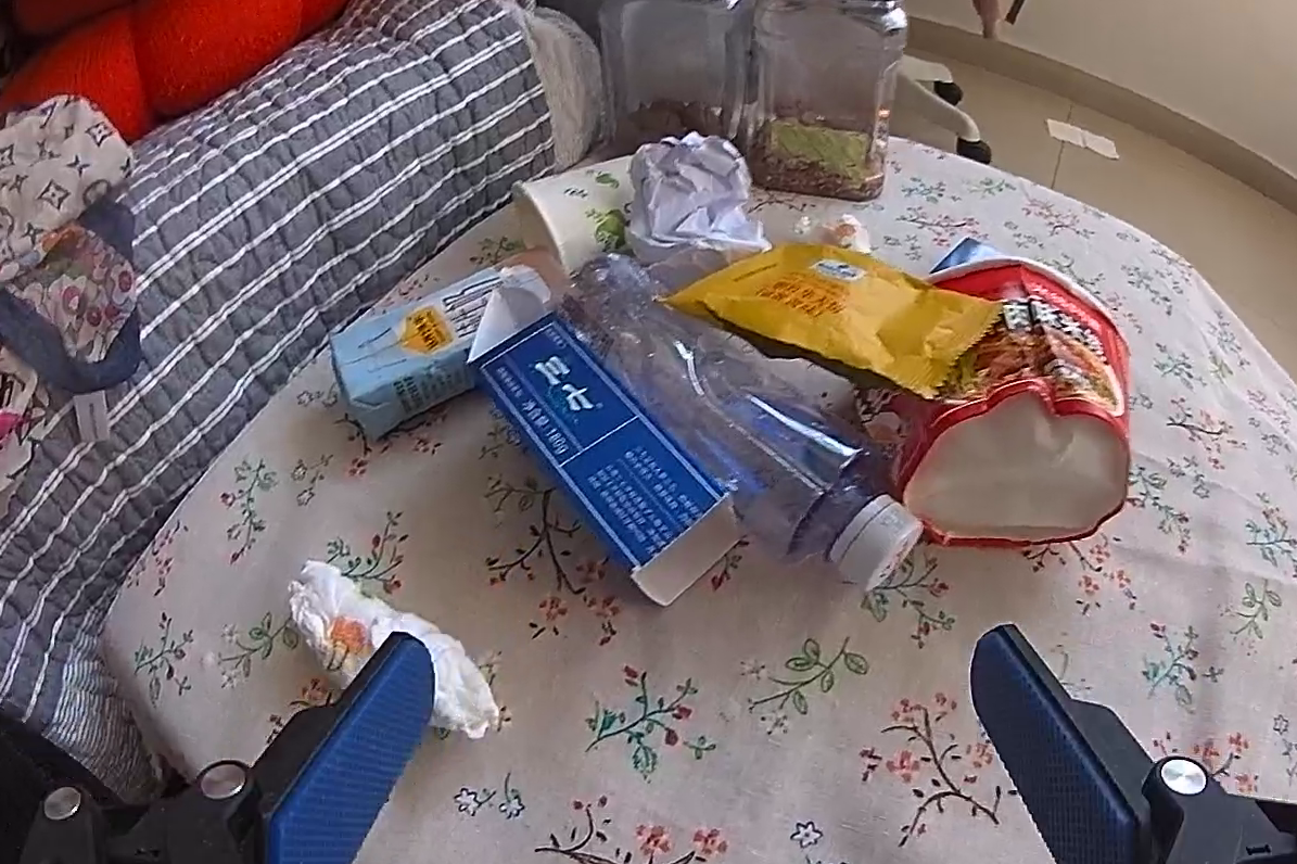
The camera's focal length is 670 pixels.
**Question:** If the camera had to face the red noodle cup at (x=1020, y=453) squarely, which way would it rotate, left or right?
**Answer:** right

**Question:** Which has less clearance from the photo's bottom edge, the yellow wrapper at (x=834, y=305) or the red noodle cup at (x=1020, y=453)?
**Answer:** the red noodle cup

